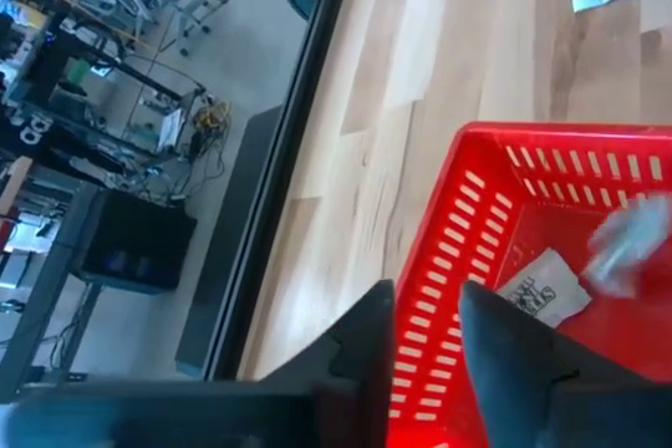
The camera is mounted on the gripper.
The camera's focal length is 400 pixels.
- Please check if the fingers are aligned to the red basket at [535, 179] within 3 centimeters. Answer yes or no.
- no
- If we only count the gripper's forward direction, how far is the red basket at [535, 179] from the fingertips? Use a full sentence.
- For the fingertips to be even with the red basket at [535, 179], the arm must advance 8.6 centimeters.
